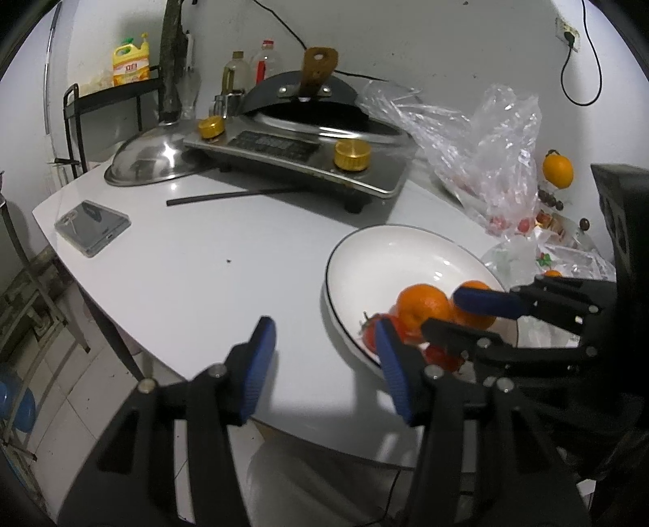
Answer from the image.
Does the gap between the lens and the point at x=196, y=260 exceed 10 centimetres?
yep
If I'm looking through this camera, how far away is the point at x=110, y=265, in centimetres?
18.6 centimetres
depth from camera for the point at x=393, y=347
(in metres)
0.094 metres
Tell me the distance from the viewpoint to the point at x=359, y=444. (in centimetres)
11.7 centimetres
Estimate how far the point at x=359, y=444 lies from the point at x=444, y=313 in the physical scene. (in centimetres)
10.0 centimetres
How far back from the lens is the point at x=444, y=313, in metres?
0.150 metres
